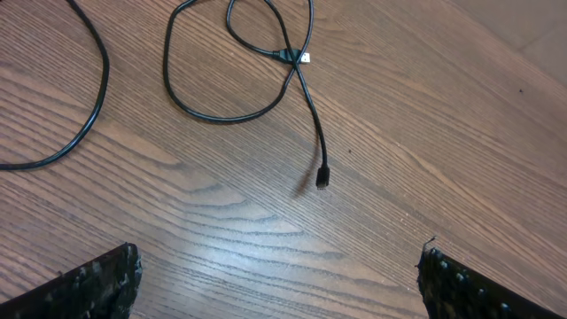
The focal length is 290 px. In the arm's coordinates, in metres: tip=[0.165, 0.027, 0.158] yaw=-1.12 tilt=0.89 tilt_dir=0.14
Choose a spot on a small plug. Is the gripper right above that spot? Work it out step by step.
Small plug: at (323, 173)
Going straight down, the gripper lands at: (211, 268)
Offset right in the picture ≈ 0.096 m
Offset up in the picture ≈ 0.089 m
Picture right, in the arm's axes = (cos(yaw), sin(yaw)) = (cos(-1.12), sin(-1.12)) = (0.436, -0.900)
Picture up, in the arm's axes = (-sin(yaw), cos(yaw)) = (0.900, 0.436)
Move = offset right × picture right + offset up × picture up = 0.096 × (0.436, -0.900) + 0.089 × (0.900, 0.436) = (0.122, -0.048) m
Target = tip + move = (0.165, 0.027) + (0.122, -0.048) = (0.287, -0.021) m
Distance to move = √(0.122² + (-0.048)²) = 0.131 m
Lined up (within 0.02 m)? 0.131 ≥ 0.02, so no
